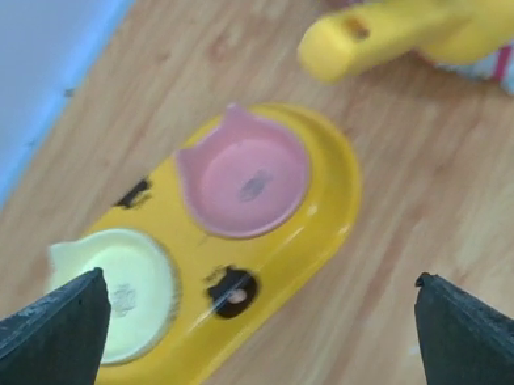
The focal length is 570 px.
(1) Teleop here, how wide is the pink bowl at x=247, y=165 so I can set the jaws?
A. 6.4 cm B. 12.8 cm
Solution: B. 12.8 cm
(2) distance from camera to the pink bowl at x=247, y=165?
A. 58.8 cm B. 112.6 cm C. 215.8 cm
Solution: A. 58.8 cm
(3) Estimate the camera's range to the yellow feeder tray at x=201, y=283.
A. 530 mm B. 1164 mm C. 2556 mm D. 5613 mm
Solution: A. 530 mm
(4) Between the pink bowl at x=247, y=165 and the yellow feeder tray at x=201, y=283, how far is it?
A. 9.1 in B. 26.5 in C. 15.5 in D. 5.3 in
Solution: D. 5.3 in
